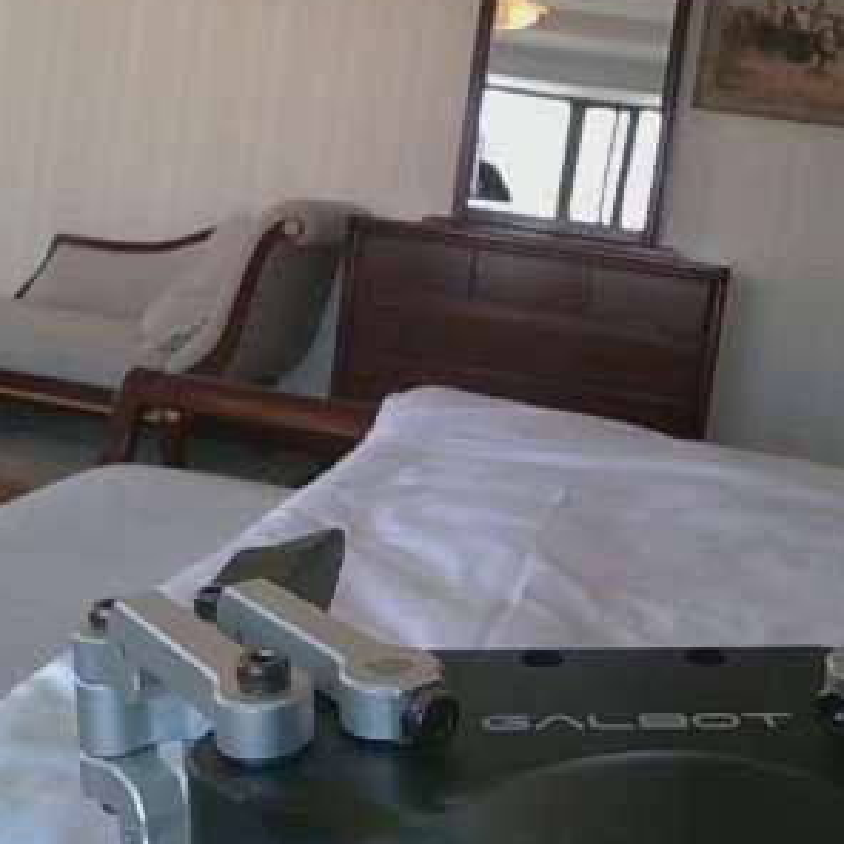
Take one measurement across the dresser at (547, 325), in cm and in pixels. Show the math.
Real size ≈ 113.3 cm
Edge pixels: (344, 303), (718, 345)
Size in pixels = √((718 - 344)² + (345 - 303)²) = 376 px
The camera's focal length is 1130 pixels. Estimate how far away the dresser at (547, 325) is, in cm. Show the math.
Depth = focal length · real size / size in pixels = 1130 · 113.3 / 376 = 340.5 cm
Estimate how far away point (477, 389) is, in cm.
338.7
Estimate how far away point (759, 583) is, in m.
1.11
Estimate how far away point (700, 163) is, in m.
3.77
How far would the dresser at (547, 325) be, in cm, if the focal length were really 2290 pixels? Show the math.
Depth = focal length · real size / size in pixels = 2290 · 113.3 / 376 = 690.0 cm
